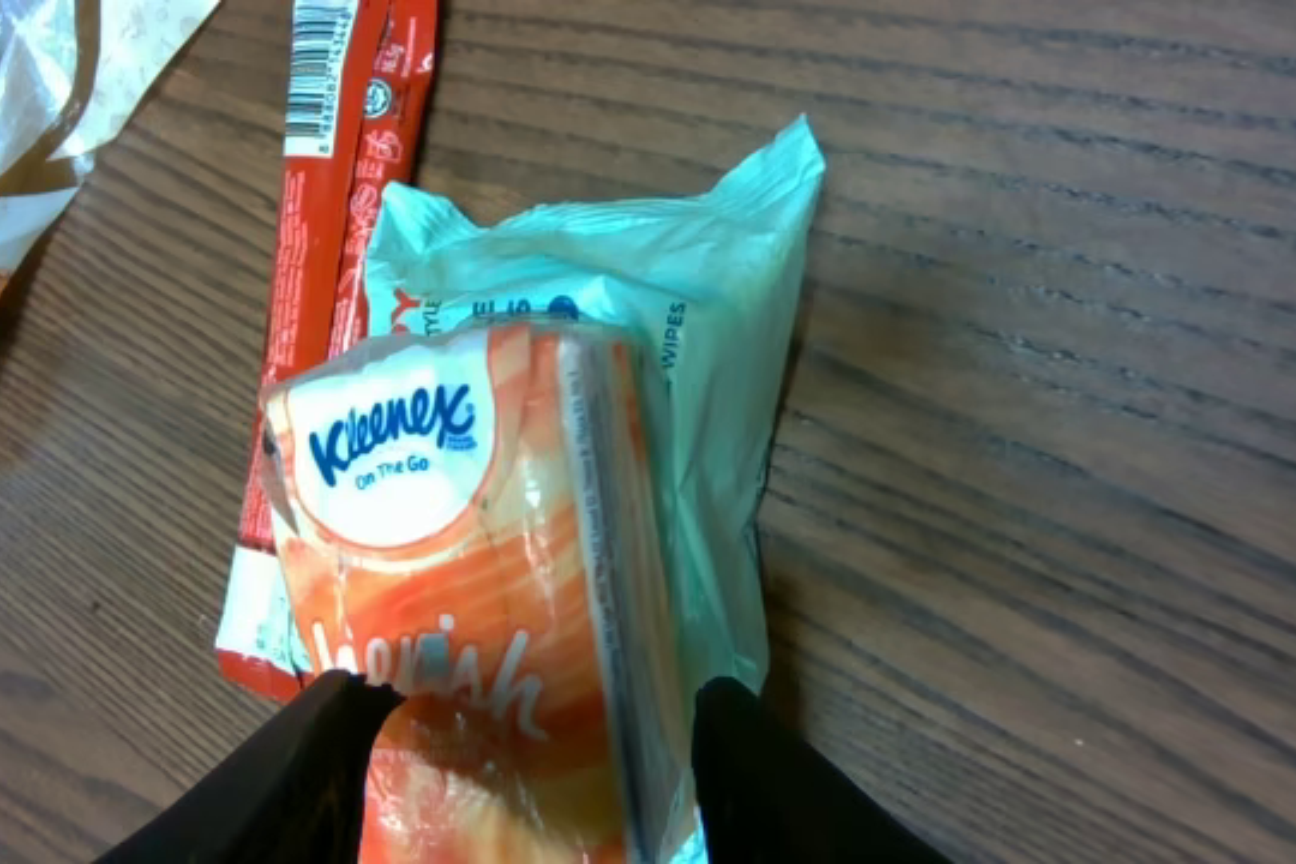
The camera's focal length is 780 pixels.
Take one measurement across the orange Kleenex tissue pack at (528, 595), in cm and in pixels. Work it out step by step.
Physical size ≈ 5.1 cm
Edges: (294, 614), (665, 584)
Apparent size = √((665 − 294)² + (614 − 584)²) = 372 px
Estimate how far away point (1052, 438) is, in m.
0.12
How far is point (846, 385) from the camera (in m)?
0.13
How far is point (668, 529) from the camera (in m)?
0.11
